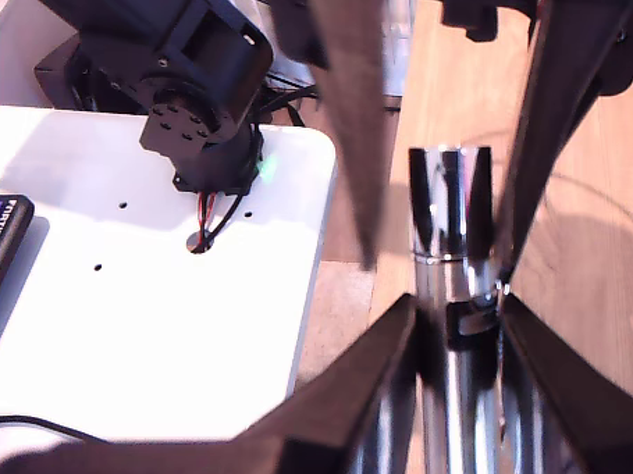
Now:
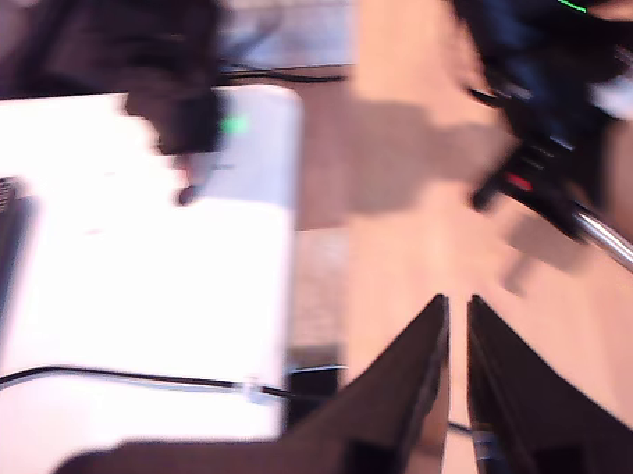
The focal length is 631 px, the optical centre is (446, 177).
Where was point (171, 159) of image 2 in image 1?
[190, 197]
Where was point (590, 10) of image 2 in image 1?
moved
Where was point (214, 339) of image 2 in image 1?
[202, 415]
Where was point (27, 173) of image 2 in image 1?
[33, 195]
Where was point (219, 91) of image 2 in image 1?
[256, 131]
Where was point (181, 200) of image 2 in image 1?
[194, 246]
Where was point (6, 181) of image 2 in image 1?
[8, 200]
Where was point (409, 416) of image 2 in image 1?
on the gripper
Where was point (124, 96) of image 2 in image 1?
[143, 130]
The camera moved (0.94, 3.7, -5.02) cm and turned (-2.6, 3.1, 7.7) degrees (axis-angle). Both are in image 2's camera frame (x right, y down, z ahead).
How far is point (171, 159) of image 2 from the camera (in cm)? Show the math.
In image 1: (190, 197)
Lens distortion: small
Corrected for the turn = (190, 197) rotated by (2.6, -3.1, -7.7) degrees = (153, 206)
Parallax in y = 206 − 159 = 47 px
Pixels from centre = 206 − 177 = 29 px
Depth = (focal length × move down − pixels from centre × move ahead) / parallax = (631 × 3.7 − 29 × (-5.02)) / 47 = (2334.7 − (-145.58)) / 47 = 2480.28 / 47 = 52.8 cm
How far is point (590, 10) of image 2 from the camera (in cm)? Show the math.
In image 1: it moved, so can't triangulate
Depth ≈ 33.6 cm
